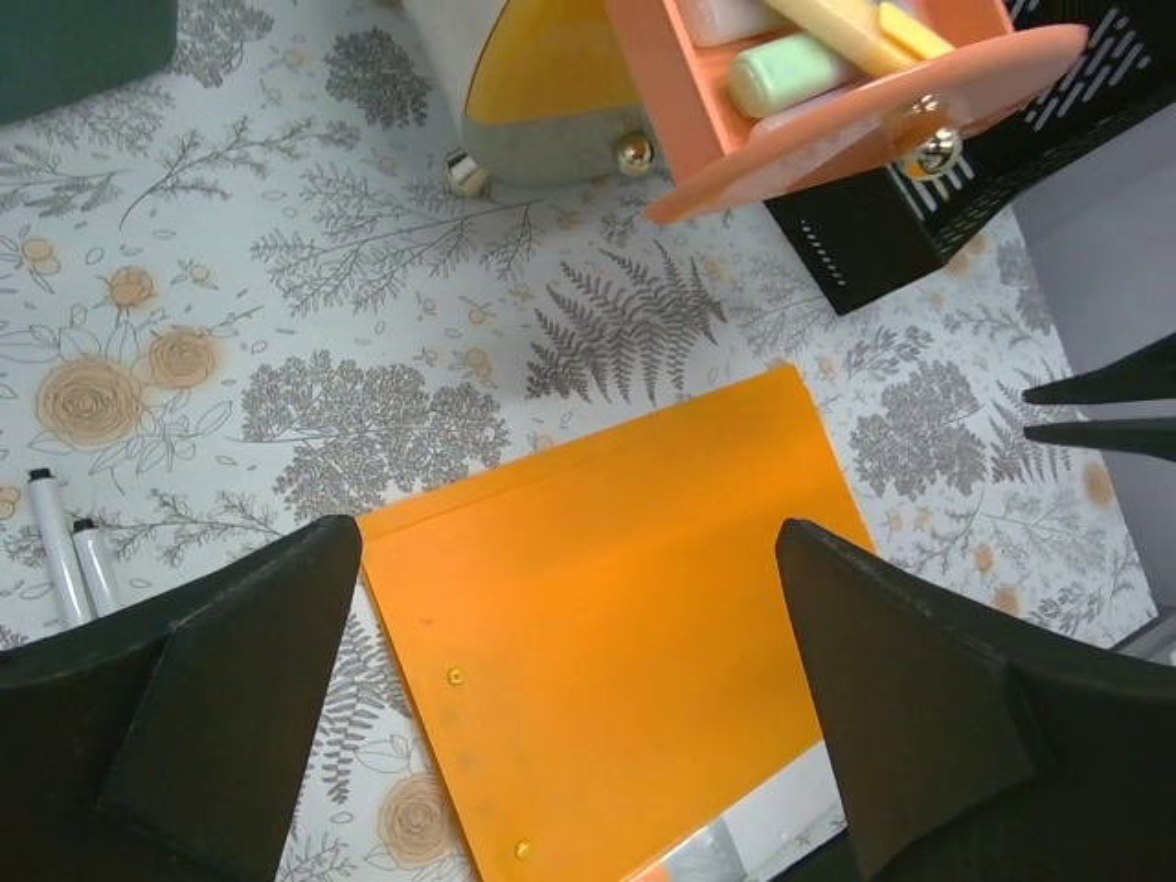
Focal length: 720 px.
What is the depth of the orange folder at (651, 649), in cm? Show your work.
Actual size ≈ 21.4 cm
Endpoints: (572, 443), (715, 817)
Size in pixels = √((715 - 572)² + (817 - 443)²) = 400 px
Depth = focal length · actual size / size in pixels = 720 · 21.4 / 400 = 38.5 cm
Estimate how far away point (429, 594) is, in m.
0.346
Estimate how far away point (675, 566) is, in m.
0.409
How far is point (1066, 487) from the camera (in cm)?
59.6
